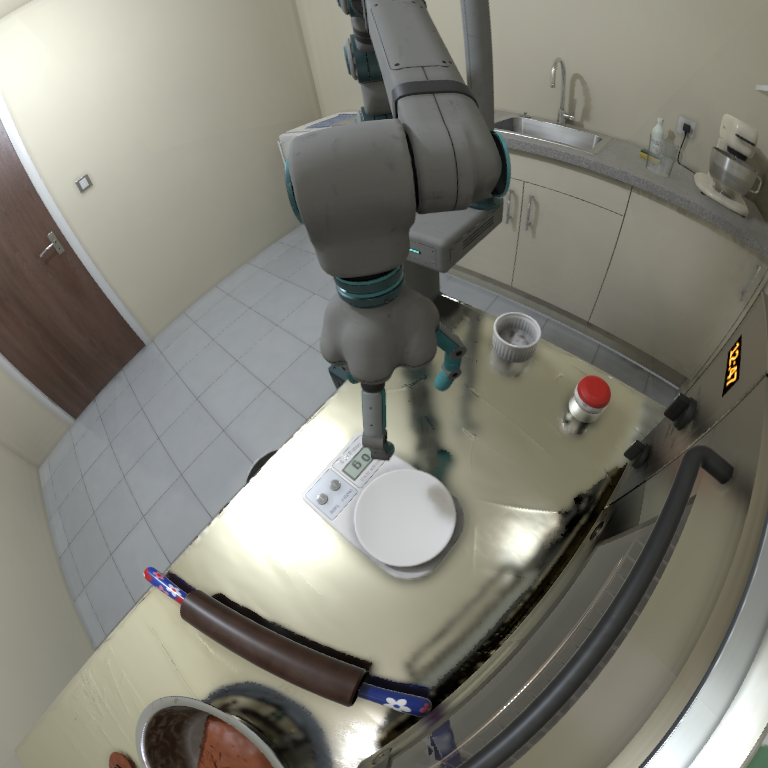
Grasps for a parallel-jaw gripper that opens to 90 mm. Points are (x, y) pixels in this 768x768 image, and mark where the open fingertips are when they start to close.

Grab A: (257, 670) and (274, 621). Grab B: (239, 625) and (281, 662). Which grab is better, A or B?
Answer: A

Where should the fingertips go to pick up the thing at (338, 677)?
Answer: [[258, 669], [275, 624]]

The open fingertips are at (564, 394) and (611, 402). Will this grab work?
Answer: Yes

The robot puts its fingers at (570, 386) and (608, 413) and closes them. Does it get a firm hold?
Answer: Yes

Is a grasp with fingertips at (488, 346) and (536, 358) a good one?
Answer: Yes

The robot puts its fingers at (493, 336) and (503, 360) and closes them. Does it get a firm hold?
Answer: No

